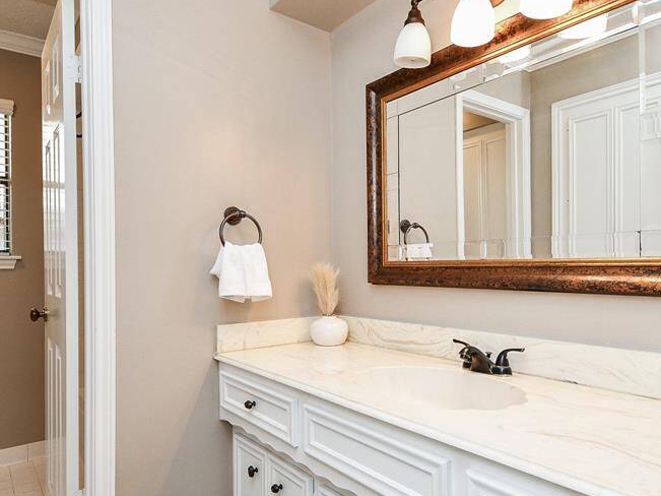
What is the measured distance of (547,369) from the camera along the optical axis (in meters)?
1.36

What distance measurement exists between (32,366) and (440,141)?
2.62 meters

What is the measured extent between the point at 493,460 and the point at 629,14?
3.68 ft

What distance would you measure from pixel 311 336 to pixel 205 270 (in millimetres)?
515

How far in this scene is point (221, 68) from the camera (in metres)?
1.91

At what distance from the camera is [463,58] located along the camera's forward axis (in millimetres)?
1645

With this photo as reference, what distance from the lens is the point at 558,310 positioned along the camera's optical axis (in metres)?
1.36

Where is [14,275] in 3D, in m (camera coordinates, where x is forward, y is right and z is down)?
(2.84, -1.79, 0.16)

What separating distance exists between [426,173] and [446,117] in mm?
205

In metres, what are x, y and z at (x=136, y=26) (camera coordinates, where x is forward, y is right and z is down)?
(1.72, -0.66, -0.75)

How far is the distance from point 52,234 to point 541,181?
182cm

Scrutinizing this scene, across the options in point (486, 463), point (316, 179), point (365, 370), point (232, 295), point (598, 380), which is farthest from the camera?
point (316, 179)

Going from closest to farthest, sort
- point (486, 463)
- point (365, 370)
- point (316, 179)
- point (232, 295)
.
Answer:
1. point (486, 463)
2. point (365, 370)
3. point (232, 295)
4. point (316, 179)

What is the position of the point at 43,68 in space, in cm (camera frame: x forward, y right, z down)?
(222, -125, -78)

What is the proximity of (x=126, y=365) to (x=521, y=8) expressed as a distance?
159cm

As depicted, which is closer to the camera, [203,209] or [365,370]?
[365,370]

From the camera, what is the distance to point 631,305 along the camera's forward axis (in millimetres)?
1215

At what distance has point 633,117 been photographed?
121cm

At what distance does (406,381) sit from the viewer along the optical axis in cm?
156

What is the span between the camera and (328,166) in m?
2.21

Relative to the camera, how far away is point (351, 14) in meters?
2.08

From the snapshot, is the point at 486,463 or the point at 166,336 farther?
the point at 166,336

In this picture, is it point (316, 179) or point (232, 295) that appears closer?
point (232, 295)
